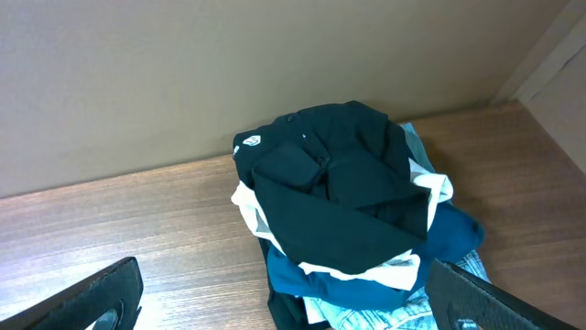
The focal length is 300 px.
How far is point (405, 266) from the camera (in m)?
0.298
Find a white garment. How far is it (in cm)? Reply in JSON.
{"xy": [394, 273], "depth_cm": 29.7}
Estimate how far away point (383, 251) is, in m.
0.303
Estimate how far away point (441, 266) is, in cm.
8.8
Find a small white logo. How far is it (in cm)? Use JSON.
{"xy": [253, 140], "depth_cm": 37.2}
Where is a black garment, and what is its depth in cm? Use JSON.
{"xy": [322, 161], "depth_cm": 33.9}
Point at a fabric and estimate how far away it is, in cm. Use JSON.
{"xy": [412, 315], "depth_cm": 32.2}
